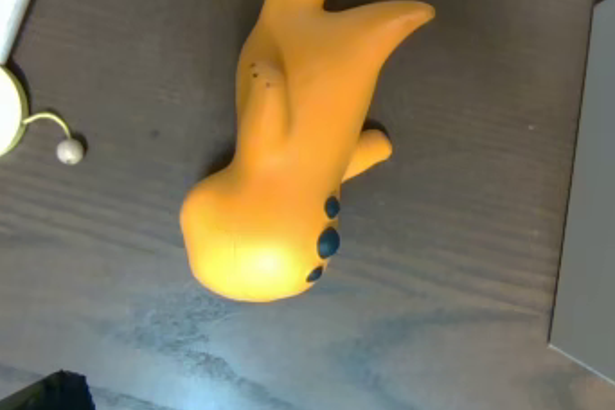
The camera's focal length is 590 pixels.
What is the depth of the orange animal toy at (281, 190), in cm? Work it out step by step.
Physical span ≈ 12.9 cm
Opposite edges: (241, 298), (350, 9)
Span in the image = √((350 - 241)² + (298 - 9)²) = 309 px
Depth = focal length × physical span / span in the image = 590 × 12.9 / 309 = 24.6 cm
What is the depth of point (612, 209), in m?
0.272
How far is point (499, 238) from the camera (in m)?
0.312
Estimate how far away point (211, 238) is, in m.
0.238
